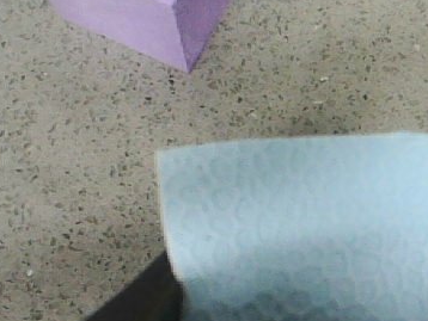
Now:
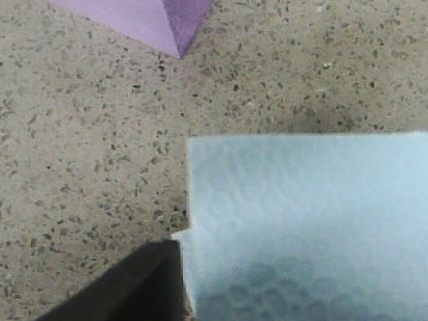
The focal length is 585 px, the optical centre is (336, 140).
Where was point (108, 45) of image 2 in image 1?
[122, 61]
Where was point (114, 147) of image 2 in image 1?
[127, 154]
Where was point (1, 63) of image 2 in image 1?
[23, 77]
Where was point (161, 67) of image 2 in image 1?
[171, 81]
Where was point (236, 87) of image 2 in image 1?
[239, 99]
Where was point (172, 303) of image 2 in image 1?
on the gripper
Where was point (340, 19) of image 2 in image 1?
[335, 37]
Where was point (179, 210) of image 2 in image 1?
hidden
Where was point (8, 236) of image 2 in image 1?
[30, 236]
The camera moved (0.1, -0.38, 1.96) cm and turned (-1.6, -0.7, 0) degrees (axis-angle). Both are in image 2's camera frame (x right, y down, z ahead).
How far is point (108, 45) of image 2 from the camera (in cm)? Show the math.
Match in image 1: (122, 61)
Lens distortion: small
Without the rotation = (122, 61) rotated by (1.6, 0.7, 0) degrees = (129, 45)
Parallax in x = 129 − 108 = 21 px
Pixels from centre = 129 − 336 = -207 px
Depth = (focal length × move right − pixels from centre × move ahead) / parallax = (585 × 0.1 − (-207) × 1.96) / 21 = (58.5 − (-405.72)) / 21 = 464.22 / 21 = 22.1 cm
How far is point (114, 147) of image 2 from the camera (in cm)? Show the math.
Match in image 1: (127, 154)
Lens distortion: small
Without the rotation = (127, 154) rotated by (1.6, 0.7, 0) degrees = (135, 138)
Parallax in x = 135 − 114 = 21 px
Pixels from centre = 135 − 336 = -201 px
Depth = (focal length × move right − pixels from centre × move ahead) / parallax = (585 × 0.1 − (-201) × 1.96) / 21 = (58.5 − (-393.96)) / 21 = 452.46 / 21 = 21.5 cm
